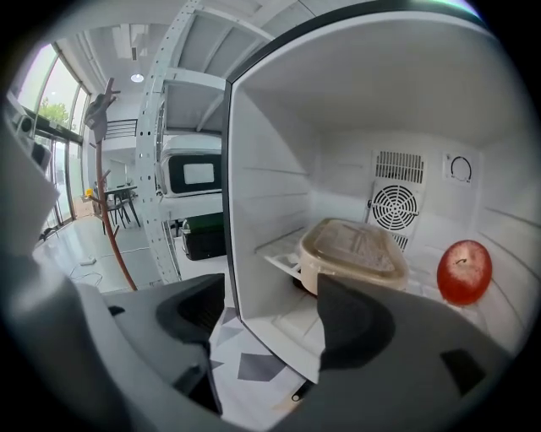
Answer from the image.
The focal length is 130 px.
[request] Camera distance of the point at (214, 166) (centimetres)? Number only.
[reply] 49.5
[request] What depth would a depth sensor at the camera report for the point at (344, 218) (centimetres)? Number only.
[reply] 24.7
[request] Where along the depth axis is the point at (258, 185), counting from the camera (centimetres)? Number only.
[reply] 17.8
